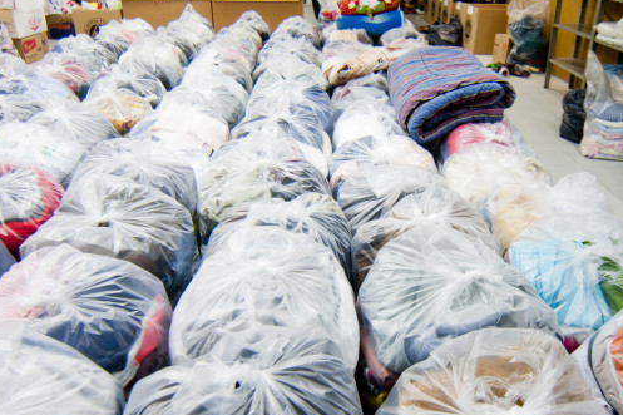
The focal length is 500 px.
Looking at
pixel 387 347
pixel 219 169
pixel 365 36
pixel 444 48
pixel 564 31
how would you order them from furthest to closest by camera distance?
pixel 564 31, pixel 365 36, pixel 444 48, pixel 219 169, pixel 387 347

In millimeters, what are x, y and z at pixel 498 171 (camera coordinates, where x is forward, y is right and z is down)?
(1828, 700, -136)

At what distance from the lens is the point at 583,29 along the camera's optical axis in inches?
180

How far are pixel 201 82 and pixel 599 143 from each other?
274 centimetres

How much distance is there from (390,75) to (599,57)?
3.17m

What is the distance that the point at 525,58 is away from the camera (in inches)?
231

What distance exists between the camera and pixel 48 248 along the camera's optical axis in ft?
4.09

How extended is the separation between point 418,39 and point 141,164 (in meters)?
2.66

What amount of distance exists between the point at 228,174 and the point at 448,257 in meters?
0.79

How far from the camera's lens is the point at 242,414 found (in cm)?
78

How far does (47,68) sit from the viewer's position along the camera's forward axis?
128 inches

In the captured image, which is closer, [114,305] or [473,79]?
[114,305]

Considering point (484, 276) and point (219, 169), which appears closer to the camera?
point (484, 276)

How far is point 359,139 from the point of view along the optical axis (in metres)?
2.06

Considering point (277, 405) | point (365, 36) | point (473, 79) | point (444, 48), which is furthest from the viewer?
point (365, 36)

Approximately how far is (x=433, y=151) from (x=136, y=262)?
1549mm

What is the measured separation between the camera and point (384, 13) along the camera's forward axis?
444 cm

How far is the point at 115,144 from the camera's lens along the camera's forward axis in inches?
76.7

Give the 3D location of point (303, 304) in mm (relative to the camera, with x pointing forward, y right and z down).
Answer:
(1068, -13, 201)

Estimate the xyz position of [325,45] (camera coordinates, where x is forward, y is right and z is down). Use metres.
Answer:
(3.88, 0.11, -1.26)

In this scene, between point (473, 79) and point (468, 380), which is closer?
point (468, 380)

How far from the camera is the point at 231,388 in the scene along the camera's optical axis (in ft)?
2.65

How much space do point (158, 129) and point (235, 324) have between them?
4.55ft
